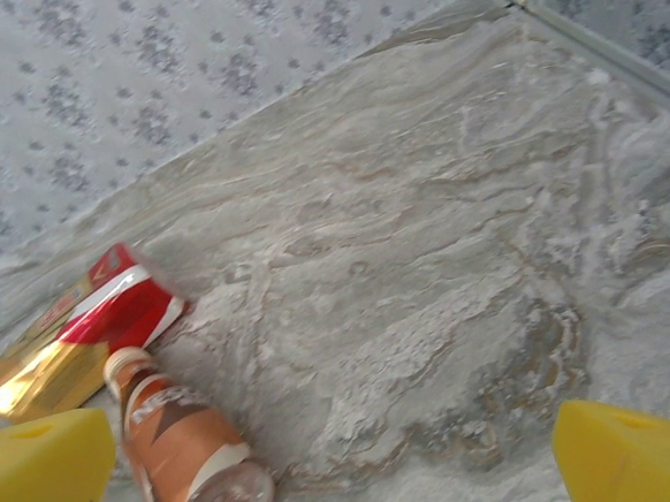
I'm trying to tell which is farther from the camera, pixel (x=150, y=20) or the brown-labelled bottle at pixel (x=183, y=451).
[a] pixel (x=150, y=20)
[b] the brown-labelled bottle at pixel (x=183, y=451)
a
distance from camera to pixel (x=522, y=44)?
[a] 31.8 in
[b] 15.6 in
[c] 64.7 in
b
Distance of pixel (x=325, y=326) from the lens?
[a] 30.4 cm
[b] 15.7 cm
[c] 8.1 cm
a
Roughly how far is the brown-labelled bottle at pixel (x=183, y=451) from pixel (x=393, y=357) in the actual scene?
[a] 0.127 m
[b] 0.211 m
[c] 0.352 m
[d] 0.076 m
a
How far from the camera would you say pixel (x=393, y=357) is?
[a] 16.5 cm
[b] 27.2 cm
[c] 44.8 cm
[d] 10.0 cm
b
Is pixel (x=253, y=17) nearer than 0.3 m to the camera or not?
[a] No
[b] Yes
a
